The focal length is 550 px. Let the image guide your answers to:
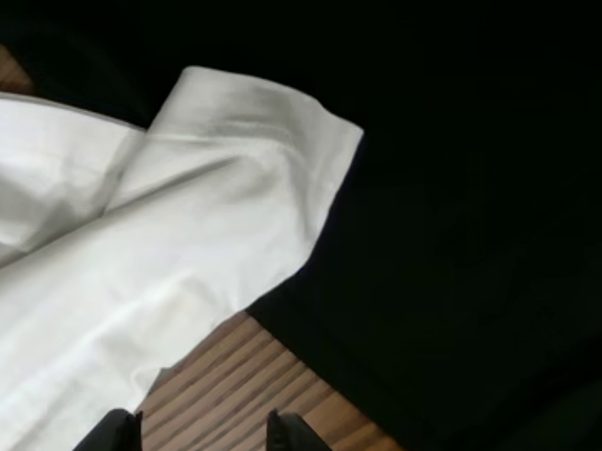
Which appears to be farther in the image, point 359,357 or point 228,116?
point 359,357

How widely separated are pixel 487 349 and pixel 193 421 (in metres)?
0.135

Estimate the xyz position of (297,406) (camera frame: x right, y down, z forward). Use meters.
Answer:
(-0.002, 0.084, 0.253)

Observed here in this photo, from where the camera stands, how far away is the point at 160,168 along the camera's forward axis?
198 mm

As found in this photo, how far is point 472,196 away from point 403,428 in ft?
0.361

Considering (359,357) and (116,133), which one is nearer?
(116,133)

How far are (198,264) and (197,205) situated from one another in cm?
2.7

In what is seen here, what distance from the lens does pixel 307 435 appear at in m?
0.082

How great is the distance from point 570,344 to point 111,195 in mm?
204

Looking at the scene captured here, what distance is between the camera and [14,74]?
194mm

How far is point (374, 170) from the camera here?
0.222m

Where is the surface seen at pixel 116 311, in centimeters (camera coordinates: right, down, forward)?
(-8.0, 3.7, 22.7)

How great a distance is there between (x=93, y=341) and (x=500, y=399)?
18.3 centimetres

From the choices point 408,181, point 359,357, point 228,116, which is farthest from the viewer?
point 359,357

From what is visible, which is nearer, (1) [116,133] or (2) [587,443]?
(1) [116,133]

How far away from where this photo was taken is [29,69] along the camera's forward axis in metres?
0.194

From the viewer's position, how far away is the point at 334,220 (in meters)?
0.225

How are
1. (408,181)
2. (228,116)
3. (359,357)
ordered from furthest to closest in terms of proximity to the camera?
(359,357) → (408,181) → (228,116)

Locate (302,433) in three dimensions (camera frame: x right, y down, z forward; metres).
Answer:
(0.000, 0.031, 0.083)

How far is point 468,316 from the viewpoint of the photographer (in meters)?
0.245

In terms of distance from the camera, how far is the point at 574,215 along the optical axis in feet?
0.778

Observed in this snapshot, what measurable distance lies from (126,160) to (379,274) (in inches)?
4.48

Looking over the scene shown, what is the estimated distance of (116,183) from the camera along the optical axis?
0.210 m
